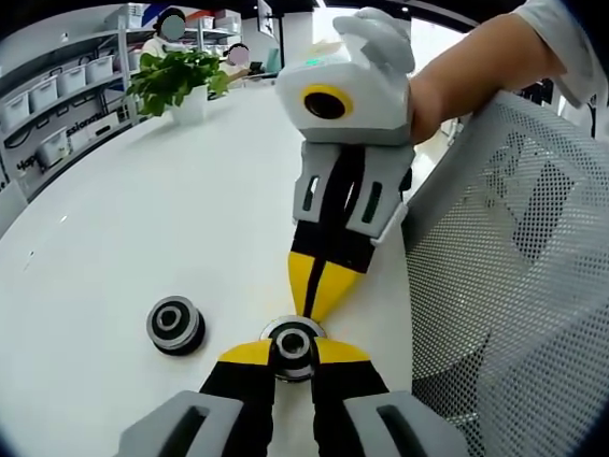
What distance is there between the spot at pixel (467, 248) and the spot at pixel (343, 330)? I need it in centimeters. 13.0 cm.
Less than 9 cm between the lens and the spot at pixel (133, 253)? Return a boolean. False
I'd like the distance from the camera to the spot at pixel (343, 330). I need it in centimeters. 14.4 cm.
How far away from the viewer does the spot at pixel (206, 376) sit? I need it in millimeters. 115 mm.
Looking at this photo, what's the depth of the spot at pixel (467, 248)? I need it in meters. 0.164 m.
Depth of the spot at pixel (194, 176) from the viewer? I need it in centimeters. 32.2 cm.
